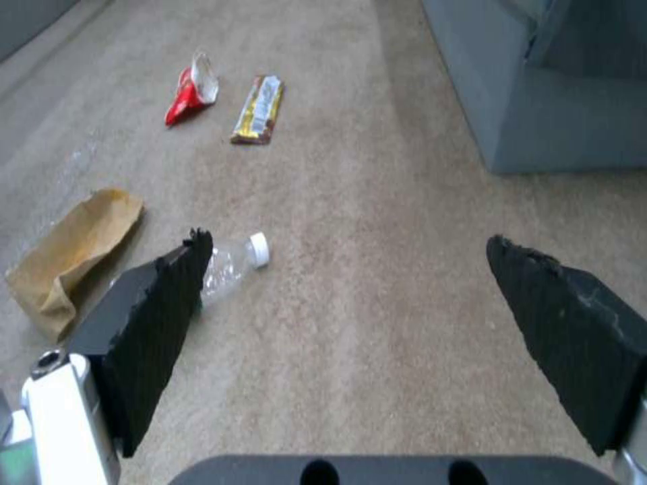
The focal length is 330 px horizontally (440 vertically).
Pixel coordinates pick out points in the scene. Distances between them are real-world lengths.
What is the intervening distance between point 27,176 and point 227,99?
0.390m

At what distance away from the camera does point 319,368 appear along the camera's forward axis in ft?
1.161

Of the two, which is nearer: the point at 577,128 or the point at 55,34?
the point at 577,128

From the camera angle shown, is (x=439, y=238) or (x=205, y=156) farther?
(x=205, y=156)

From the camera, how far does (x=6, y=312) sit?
440mm

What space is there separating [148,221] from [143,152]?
169mm

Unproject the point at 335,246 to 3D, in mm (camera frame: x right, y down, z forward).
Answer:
(16, 4, 447)

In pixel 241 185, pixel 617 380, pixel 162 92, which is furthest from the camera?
pixel 162 92

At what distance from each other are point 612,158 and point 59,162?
93.5 cm

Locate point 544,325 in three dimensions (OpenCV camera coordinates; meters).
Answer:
(0.064, 0.018, 0.095)

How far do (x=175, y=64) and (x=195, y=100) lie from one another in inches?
9.90

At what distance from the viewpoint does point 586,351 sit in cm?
8.1

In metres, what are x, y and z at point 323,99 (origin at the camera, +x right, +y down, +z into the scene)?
(-0.002, -0.218, 0.667)

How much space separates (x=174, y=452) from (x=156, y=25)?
104.4cm

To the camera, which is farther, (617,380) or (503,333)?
(503,333)

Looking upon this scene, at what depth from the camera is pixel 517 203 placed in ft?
1.501

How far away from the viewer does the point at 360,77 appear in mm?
706

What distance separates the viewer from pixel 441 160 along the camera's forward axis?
52.5cm

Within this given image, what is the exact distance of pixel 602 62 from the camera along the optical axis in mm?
335

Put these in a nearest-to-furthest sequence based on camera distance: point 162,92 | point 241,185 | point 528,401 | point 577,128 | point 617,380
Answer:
point 617,380 → point 528,401 → point 577,128 → point 241,185 → point 162,92

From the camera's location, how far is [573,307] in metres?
0.084

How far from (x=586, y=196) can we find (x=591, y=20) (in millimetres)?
214

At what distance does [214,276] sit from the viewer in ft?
1.410
